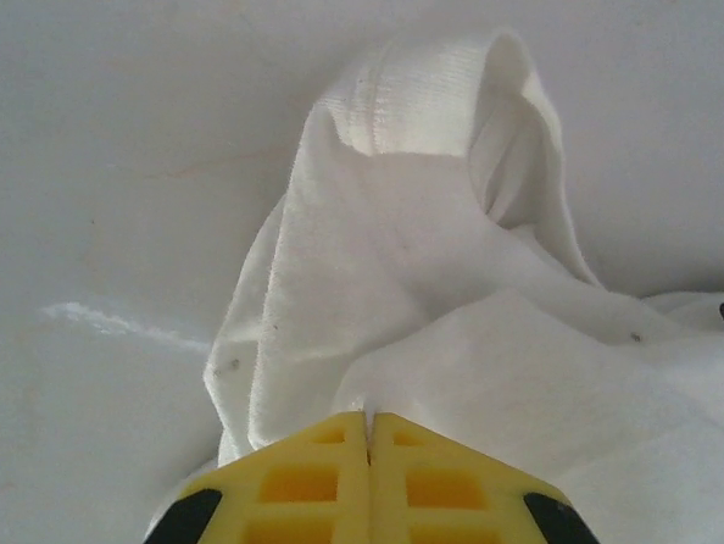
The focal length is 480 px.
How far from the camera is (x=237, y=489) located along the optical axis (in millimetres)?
64

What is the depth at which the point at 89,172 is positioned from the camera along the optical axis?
123mm

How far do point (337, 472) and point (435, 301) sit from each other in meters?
0.063

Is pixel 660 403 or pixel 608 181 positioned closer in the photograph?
pixel 660 403

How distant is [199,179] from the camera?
13.0 centimetres

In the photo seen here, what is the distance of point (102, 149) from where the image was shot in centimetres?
12.1

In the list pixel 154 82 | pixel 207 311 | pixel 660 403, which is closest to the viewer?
pixel 660 403

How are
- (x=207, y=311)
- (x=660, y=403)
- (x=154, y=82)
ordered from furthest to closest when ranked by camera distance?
(x=207, y=311) > (x=154, y=82) > (x=660, y=403)

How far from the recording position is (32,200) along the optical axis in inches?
4.79

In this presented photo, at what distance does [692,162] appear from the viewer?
0.170 m

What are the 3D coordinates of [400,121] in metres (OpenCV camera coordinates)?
(0.009, -0.035, 0.110)

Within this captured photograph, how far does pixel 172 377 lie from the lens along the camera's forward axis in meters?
0.149

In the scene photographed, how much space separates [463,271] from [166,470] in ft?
0.391

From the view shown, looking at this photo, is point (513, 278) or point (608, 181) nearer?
point (513, 278)

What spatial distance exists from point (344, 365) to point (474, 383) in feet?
0.097

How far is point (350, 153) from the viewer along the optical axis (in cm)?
11.6

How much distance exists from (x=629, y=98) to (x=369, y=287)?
112 mm

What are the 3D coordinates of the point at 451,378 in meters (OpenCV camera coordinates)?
(0.019, 0.023, 0.103)

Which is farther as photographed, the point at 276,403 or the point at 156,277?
the point at 156,277

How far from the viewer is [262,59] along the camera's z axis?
0.404 ft

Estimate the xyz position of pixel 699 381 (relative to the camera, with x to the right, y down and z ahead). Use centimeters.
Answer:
(7.4, 2.4, 10.4)

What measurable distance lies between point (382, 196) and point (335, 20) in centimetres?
4.9
